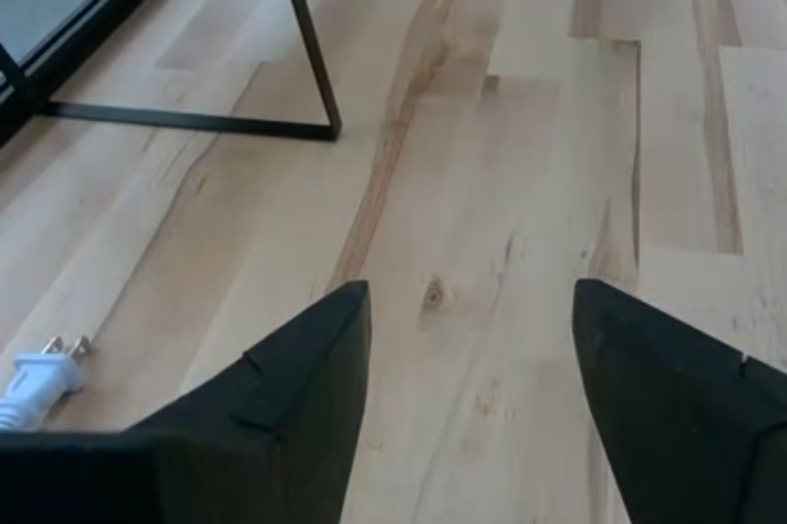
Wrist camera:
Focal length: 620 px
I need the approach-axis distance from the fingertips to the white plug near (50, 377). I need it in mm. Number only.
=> 99
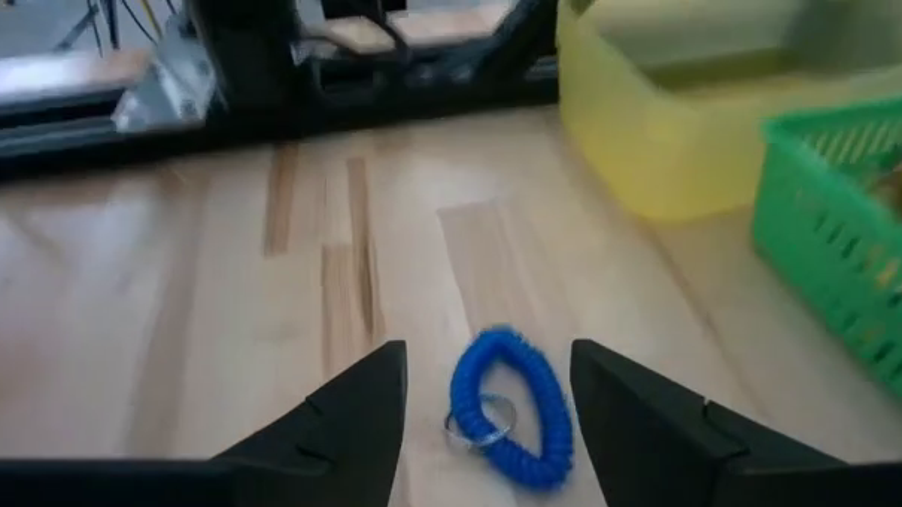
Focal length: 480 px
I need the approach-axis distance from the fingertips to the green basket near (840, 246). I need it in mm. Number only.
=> 64
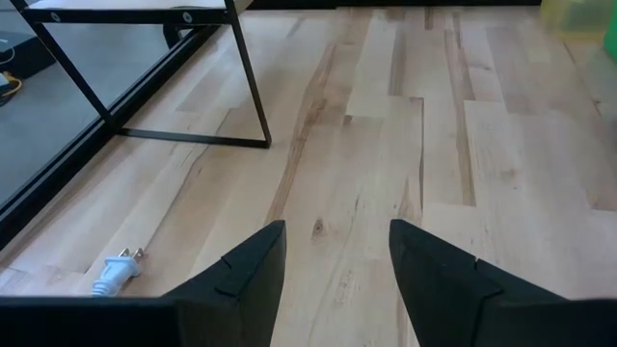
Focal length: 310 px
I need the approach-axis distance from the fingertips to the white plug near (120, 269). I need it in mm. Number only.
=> 99
